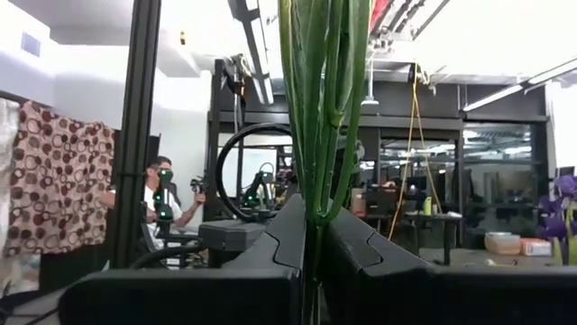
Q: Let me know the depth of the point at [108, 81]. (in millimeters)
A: About 3634 mm from the camera.
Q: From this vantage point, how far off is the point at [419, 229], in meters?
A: Estimated at 4.09 m.
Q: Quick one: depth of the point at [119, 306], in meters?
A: 0.03 m or so.
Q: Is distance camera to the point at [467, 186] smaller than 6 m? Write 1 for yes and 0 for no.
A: 1
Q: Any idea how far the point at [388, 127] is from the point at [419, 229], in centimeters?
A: Looks like 161 cm.
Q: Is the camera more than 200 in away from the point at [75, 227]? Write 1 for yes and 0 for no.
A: 0
